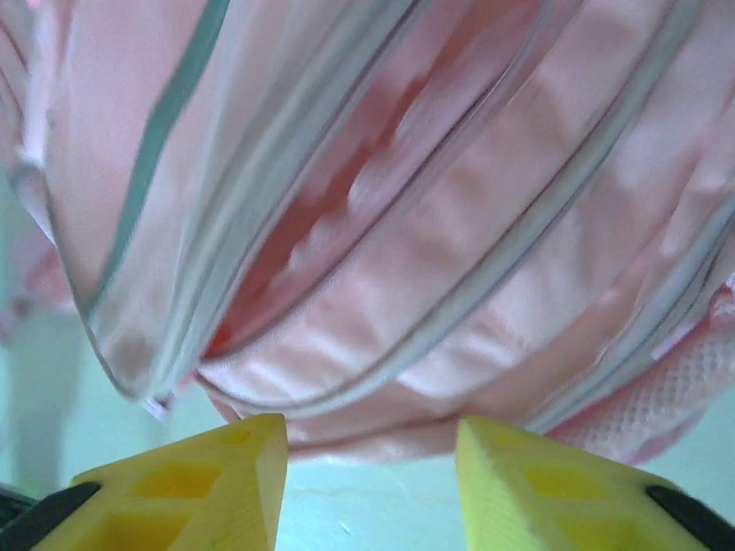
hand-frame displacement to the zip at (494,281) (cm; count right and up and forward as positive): 3.6, 1.1, 5.0
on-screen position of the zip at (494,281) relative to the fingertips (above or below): above
